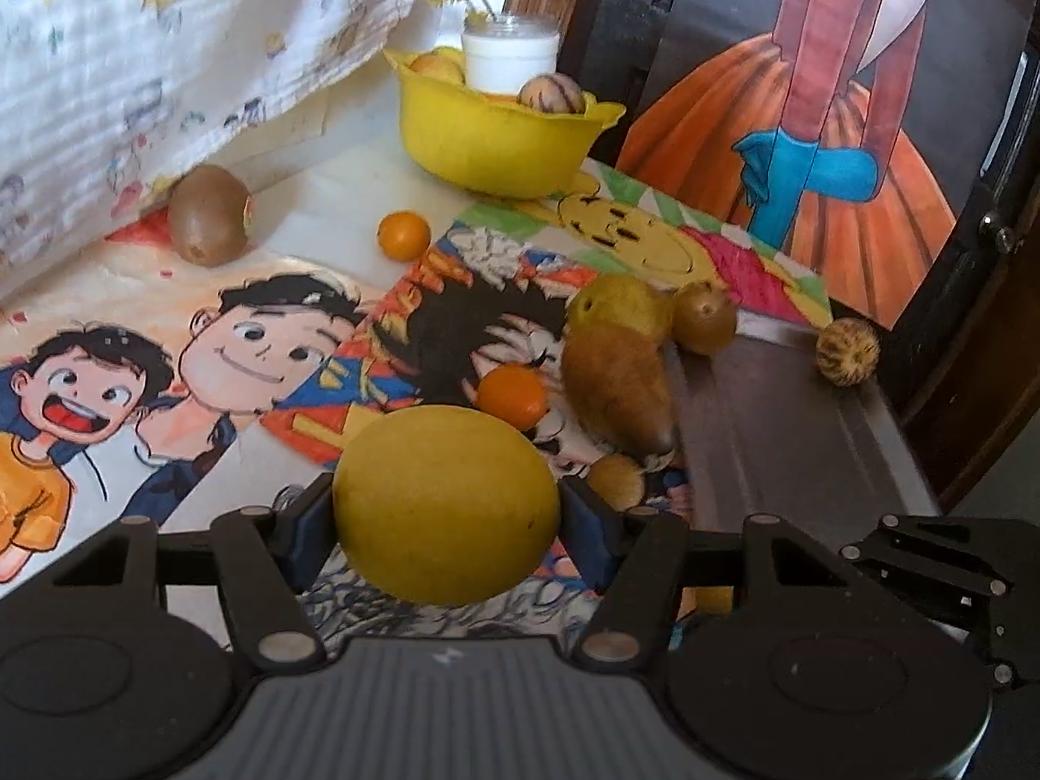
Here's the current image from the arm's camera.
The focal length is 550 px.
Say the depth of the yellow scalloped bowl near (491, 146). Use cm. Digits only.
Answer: 41
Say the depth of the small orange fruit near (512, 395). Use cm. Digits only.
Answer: 25
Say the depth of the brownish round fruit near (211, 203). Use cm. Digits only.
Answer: 28
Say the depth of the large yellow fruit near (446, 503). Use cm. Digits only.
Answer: 12
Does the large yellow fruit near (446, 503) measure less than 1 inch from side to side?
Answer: no
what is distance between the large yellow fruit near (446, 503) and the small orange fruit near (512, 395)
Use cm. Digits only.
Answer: 14
